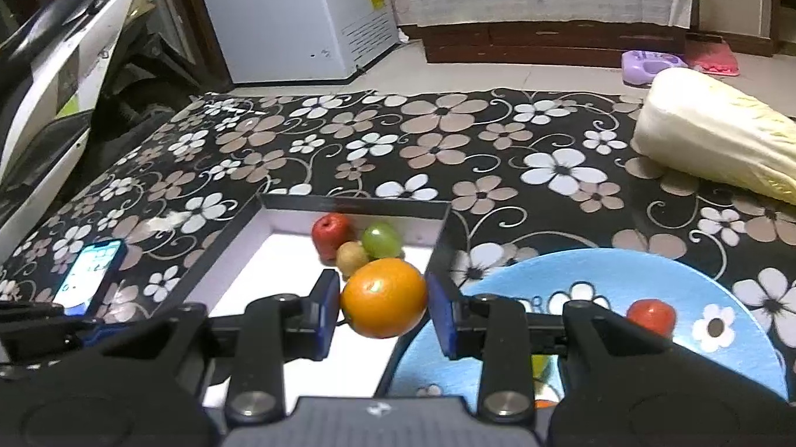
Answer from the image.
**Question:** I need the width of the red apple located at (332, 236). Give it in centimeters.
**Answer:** About 3.3 cm.

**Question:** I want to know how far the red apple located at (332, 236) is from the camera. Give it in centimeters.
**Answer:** About 31.9 cm.

